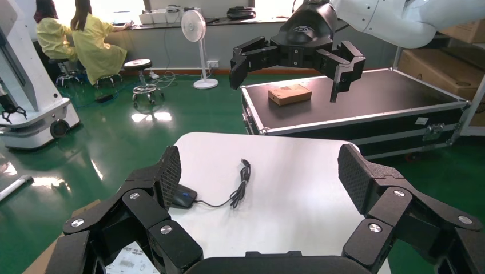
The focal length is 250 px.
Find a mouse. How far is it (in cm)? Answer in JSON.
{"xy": [186, 194], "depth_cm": 59.8}
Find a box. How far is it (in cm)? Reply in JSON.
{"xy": [285, 95], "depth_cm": 162.6}
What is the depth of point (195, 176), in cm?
66.6
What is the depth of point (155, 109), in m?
2.83
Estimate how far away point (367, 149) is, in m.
1.50
